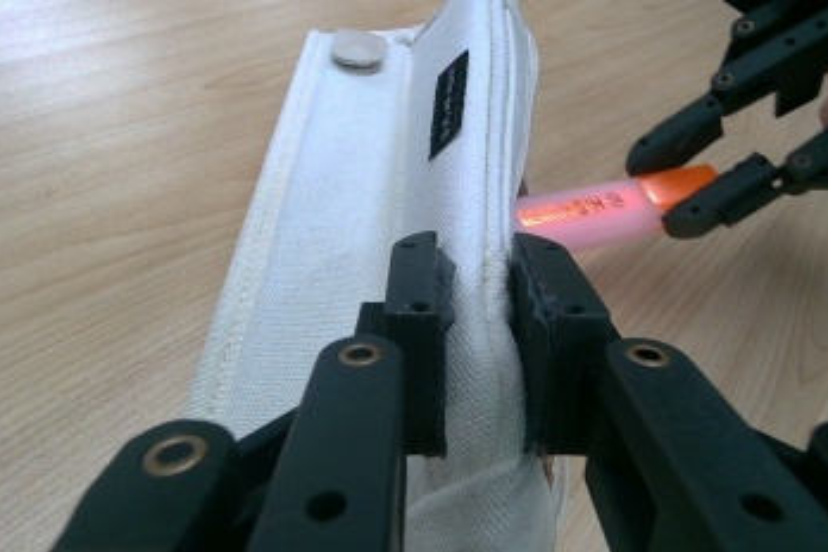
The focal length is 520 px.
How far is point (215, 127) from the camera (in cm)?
22.8
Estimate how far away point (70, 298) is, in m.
0.171
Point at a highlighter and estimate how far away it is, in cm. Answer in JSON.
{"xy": [586, 212], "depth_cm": 18.9}
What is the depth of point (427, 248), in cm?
10.7
